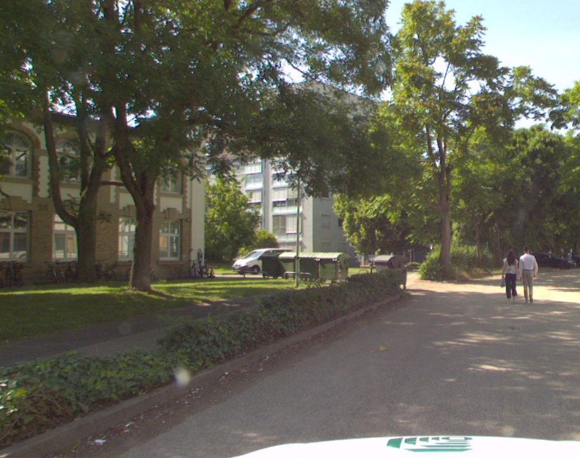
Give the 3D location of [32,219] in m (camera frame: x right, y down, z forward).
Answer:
(-10.84, -0.39, 27.00)

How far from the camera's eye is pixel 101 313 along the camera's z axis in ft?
40.9

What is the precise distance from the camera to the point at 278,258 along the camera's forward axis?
27.4 metres

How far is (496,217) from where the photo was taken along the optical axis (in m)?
33.8

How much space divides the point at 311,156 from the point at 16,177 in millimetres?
20913

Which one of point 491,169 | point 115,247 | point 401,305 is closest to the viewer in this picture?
point 401,305

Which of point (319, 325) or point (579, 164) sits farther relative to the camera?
point (579, 164)

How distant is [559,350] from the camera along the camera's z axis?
7.60 metres

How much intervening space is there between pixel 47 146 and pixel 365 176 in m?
19.5

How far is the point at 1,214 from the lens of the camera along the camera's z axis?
26.9m

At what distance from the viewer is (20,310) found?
43.5 feet

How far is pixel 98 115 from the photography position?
1227 centimetres

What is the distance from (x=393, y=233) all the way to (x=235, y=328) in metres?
34.8

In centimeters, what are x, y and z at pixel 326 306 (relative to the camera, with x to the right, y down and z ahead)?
(79, 152, 1059)

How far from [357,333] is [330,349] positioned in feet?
5.33

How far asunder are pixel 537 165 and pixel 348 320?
1089 inches

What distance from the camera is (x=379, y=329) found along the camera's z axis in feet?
33.5

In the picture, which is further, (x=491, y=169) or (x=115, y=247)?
(x=115, y=247)

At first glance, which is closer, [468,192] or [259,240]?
[468,192]

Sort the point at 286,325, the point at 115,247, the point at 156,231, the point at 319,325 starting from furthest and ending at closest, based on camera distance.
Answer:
1. the point at 156,231
2. the point at 115,247
3. the point at 319,325
4. the point at 286,325

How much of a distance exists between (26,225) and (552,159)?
102 ft

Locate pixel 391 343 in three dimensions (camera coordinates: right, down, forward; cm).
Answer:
(171, 188, 856)

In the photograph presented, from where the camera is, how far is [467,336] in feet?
30.4
